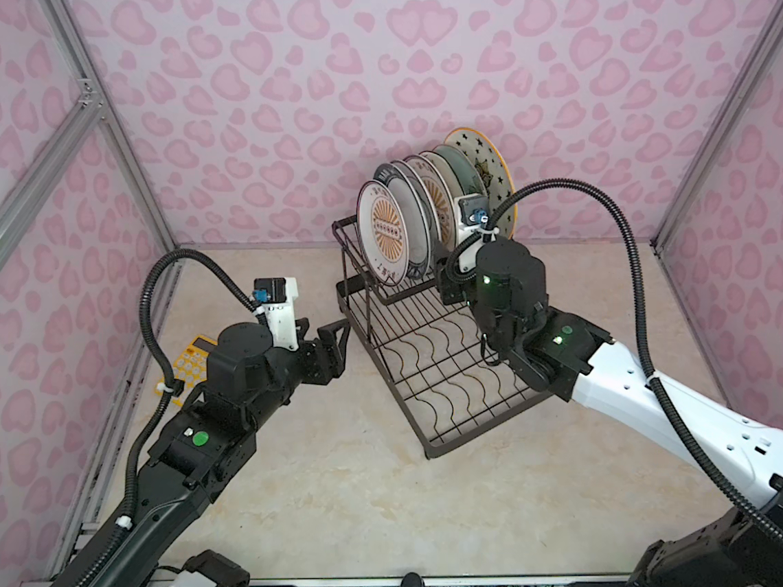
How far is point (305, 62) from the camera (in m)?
0.937
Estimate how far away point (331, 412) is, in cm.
96.1
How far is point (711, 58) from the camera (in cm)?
92.7
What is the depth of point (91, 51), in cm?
90.7
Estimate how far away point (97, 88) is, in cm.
93.2
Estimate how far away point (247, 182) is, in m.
1.133
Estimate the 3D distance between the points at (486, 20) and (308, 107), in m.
0.363
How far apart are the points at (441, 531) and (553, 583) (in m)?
0.180
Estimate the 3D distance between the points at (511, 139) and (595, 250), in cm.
35.9
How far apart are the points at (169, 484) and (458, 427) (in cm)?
54.5
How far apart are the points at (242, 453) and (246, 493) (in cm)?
39.5
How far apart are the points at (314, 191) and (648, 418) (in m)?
0.856
